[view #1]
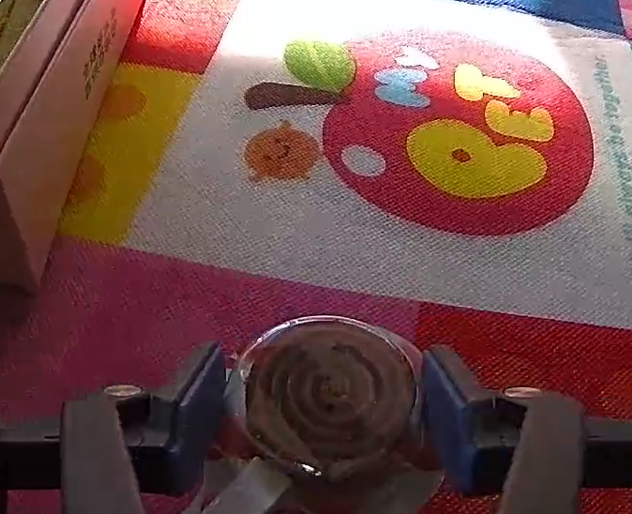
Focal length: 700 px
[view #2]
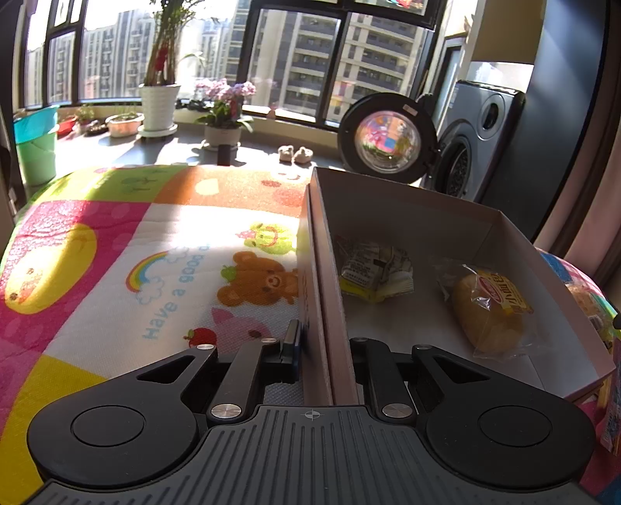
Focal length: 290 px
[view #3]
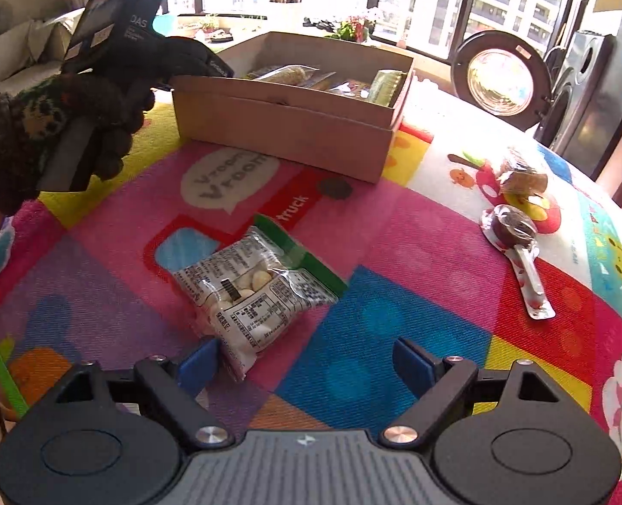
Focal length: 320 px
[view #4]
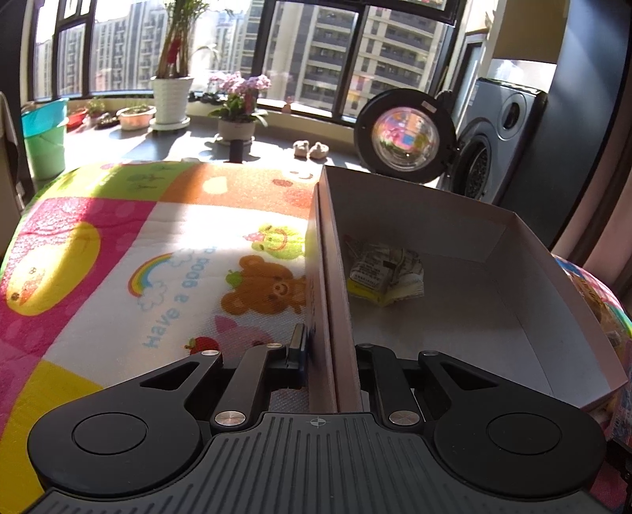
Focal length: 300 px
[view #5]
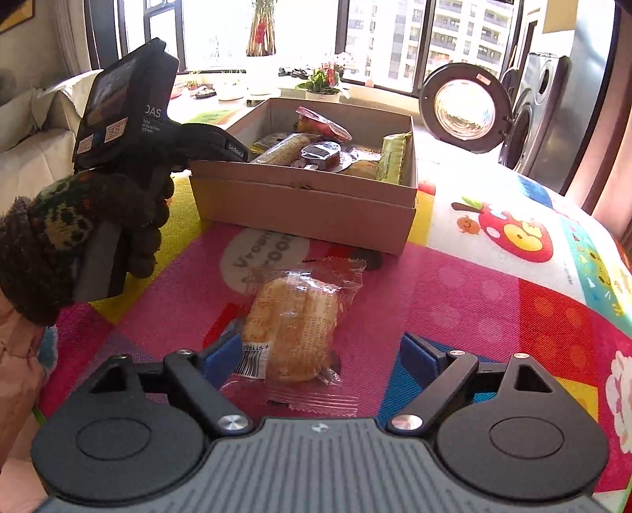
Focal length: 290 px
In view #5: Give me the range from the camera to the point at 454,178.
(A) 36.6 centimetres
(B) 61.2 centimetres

A

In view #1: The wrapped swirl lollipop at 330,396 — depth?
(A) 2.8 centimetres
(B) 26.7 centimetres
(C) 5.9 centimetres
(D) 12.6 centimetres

D

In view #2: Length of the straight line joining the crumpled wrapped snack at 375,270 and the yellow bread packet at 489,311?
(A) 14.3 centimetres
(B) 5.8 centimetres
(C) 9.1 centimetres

C

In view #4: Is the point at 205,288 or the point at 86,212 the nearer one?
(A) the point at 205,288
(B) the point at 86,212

A

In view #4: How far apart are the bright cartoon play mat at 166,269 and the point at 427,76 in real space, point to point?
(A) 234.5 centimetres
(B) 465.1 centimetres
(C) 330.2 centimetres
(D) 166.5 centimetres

A

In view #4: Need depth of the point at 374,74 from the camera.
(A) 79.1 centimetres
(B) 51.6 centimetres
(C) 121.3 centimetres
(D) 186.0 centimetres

D

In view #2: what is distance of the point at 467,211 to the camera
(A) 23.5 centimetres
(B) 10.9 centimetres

A

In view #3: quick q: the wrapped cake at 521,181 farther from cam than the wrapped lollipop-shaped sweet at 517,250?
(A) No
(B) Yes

B

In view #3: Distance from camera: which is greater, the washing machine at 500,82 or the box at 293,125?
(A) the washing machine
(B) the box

A

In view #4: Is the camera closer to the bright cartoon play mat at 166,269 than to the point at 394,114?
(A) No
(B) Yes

B

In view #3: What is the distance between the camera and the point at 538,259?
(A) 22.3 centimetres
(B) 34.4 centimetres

A

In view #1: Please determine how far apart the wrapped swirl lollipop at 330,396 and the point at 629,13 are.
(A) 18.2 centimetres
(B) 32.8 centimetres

B

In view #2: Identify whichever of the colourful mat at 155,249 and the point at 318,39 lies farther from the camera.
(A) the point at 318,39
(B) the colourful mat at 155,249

A

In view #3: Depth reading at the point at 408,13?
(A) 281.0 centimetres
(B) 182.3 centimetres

B

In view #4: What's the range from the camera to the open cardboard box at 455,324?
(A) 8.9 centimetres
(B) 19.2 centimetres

B

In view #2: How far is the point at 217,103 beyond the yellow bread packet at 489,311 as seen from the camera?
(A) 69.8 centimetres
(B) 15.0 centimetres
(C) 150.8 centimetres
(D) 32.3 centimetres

C

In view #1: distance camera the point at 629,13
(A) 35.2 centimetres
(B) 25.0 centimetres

A

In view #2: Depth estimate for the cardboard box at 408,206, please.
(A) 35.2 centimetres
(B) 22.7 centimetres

B

